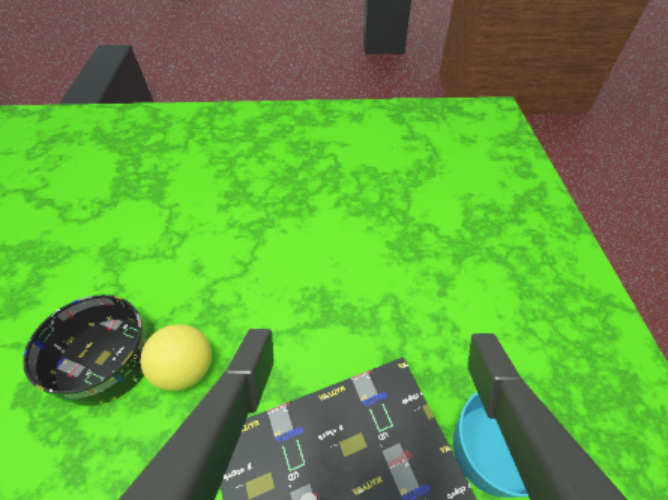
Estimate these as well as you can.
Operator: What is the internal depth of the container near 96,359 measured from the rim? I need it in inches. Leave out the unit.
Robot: 1.8
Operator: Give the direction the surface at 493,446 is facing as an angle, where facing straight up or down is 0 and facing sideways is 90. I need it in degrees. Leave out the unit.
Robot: 0
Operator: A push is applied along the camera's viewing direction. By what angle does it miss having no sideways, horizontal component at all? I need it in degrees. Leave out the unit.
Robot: 39
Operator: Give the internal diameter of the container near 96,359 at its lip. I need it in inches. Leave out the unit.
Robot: 4.1
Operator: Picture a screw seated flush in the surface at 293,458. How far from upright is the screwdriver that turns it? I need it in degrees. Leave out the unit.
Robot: 0
